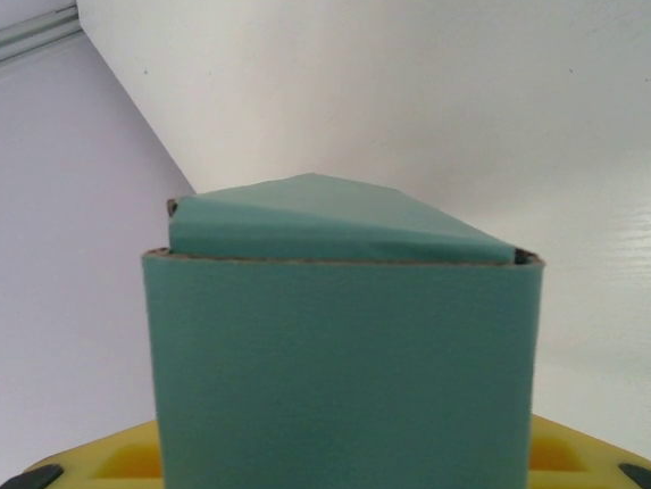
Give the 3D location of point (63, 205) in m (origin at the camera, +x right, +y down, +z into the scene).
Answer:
(-0.383, -0.057, 0.652)

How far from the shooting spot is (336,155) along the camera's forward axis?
0.34 metres

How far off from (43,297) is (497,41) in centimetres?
65.6

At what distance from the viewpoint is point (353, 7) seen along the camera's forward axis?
0.781 ft

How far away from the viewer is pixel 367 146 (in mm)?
301

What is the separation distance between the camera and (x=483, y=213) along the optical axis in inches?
9.95

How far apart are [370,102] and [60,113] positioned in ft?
1.96

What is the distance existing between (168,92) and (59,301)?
0.33 m

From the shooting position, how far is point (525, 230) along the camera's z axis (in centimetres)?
23.6

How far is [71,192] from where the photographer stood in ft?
2.17

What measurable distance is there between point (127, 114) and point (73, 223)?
196 millimetres

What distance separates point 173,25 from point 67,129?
1.149ft

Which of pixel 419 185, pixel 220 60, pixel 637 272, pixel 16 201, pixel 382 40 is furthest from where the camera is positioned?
pixel 16 201

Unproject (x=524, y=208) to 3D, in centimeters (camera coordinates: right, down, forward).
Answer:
(10.3, -1.9, 22.8)

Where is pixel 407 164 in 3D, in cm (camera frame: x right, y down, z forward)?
(5.2, -5.1, 28.0)

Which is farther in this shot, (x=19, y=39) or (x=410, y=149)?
(x=19, y=39)

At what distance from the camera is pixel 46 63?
679 mm

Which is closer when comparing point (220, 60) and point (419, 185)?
point (419, 185)

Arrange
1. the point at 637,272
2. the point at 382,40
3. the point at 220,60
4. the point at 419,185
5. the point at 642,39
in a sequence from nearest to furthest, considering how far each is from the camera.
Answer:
the point at 642,39
the point at 637,272
the point at 382,40
the point at 419,185
the point at 220,60

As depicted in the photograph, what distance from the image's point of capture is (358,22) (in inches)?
9.53

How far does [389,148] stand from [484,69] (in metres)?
0.09

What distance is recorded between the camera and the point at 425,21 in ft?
0.69
